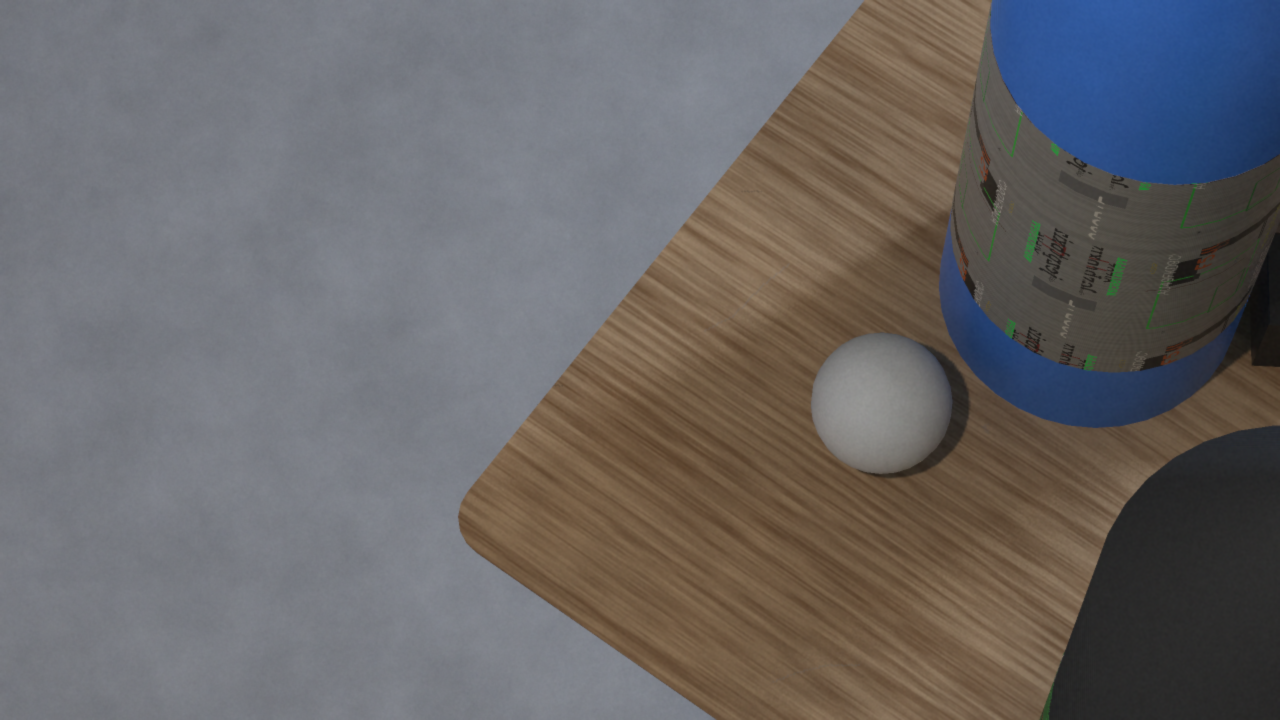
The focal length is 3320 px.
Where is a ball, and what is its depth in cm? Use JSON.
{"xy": [881, 403], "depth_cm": 91.8}
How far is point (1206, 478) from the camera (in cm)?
67.5
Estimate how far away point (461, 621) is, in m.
1.859
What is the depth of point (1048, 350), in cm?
91.7
